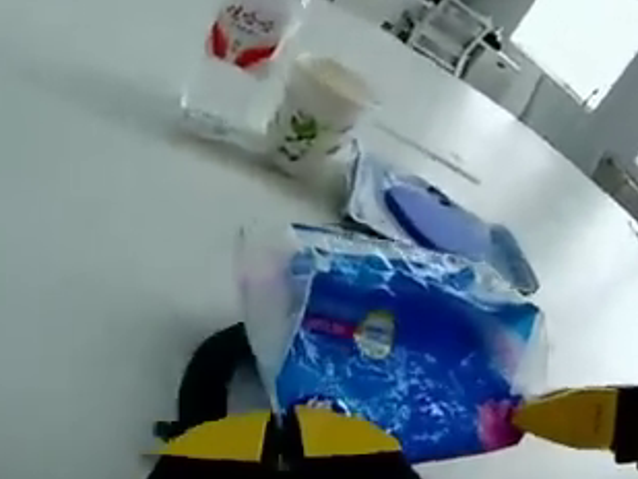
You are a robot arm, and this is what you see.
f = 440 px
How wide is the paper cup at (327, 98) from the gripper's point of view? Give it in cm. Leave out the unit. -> 5.5
